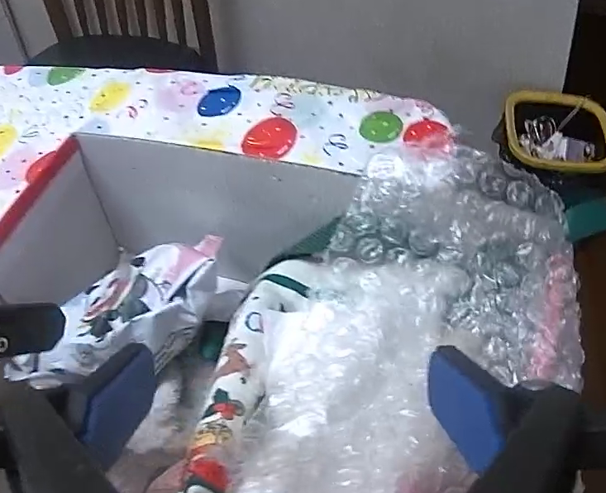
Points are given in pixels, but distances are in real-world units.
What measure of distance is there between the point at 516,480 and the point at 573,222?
8.39 inches

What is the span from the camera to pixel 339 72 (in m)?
1.321

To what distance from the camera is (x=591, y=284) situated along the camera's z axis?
126.7 cm

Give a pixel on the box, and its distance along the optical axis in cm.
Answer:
[209, 179], 33.3 cm

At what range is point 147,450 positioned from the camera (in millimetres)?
258

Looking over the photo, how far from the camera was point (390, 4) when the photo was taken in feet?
3.842

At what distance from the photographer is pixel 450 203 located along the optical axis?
0.778ft

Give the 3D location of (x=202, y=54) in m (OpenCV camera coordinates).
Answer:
(-0.204, -0.390, 1.202)

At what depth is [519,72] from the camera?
4.045ft

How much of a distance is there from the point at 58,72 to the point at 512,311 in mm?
543

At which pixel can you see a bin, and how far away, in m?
[560,137], 1.199 m

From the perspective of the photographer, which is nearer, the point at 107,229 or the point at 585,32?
the point at 107,229

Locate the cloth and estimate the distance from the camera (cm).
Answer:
[226,394], 23.4 cm

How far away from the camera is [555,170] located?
1129 mm

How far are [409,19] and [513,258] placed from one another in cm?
107.9

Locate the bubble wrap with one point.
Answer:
[422, 271]

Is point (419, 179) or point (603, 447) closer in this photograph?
point (603, 447)

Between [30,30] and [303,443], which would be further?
[30,30]

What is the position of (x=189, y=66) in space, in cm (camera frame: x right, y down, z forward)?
(-22.5, -35.5, 117.1)

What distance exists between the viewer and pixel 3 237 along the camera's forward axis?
0.302 meters

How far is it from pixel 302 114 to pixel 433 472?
36.6 cm
